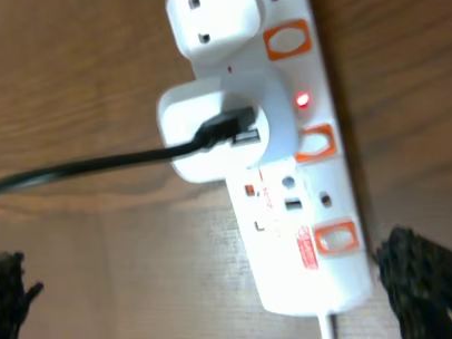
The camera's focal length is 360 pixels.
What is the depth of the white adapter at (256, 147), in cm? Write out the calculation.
Real size ≈ 8.7 cm
Opposite edges: (176, 167), (339, 127)
Size in the image = √((339 − 176)² + (167 − 127)²) = 168 px
Distance = focal length × real size / size in the image = 360 × 8.7 / 168 = 18.6 cm
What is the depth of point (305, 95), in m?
0.183
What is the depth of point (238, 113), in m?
0.149
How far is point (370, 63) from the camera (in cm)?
19.0
